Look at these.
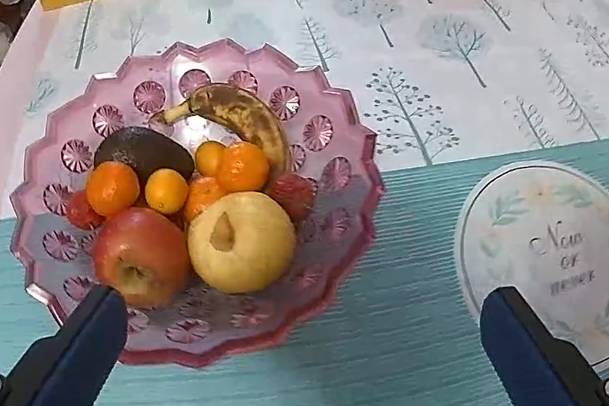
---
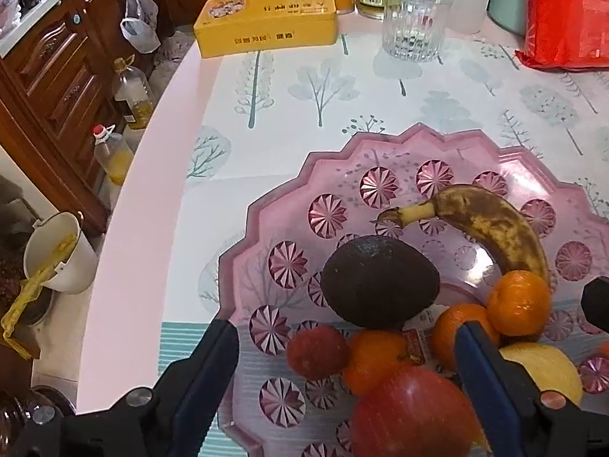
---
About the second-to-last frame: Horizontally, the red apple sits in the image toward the left.
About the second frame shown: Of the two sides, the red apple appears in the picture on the right.
